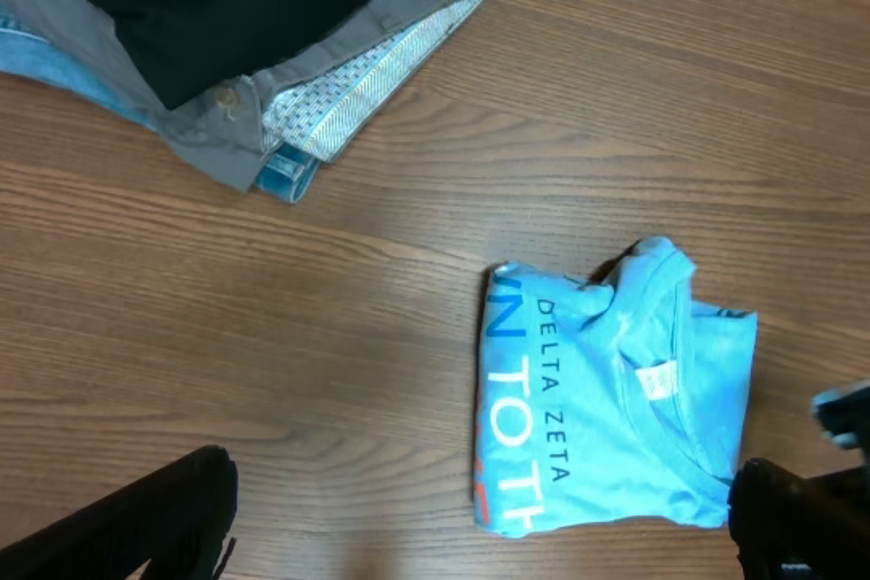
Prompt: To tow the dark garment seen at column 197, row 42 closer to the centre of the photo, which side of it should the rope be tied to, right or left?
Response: right

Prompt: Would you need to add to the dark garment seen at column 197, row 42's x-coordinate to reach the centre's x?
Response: yes

